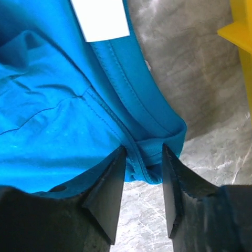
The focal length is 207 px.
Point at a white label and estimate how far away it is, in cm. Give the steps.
Location: (101, 18)
Opposite edges: (78, 22), (125, 13)
Size in the image = sqrt((125 - 78)^2 + (22 - 13)^2) = 48 px
True size: about 2.2 cm
Depth = focal length * true size / size in the image = 207 * 2.2 / 48 = 9.5 cm
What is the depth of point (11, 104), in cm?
12.0
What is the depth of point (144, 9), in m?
0.101
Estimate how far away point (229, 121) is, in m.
0.146
